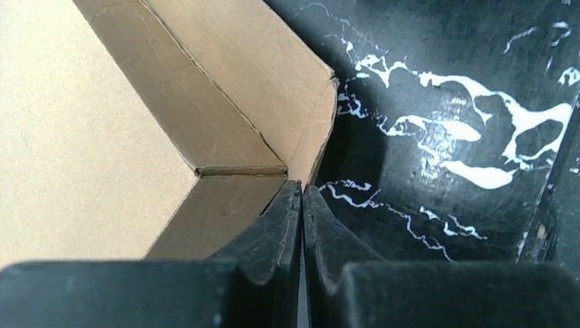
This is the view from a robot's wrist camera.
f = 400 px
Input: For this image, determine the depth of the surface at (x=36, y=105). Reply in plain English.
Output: 21.3 centimetres from the camera.
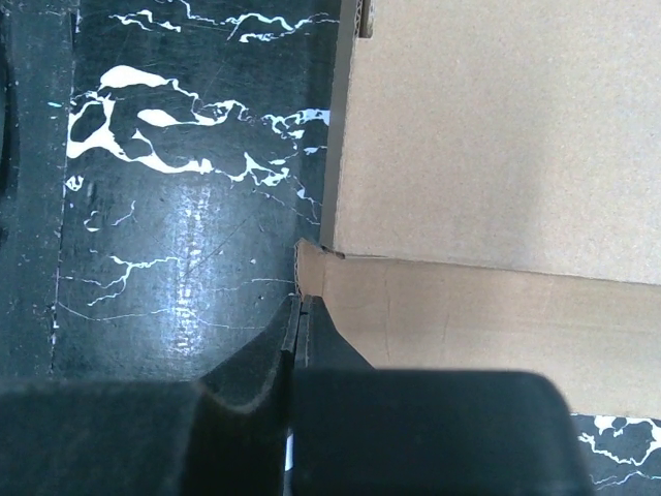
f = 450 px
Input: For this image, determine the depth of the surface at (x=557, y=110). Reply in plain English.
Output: 18.0 centimetres from the camera.
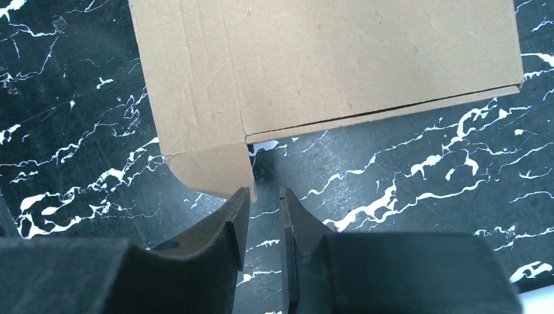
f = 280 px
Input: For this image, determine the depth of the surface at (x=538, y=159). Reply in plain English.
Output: 24.2 centimetres from the camera.
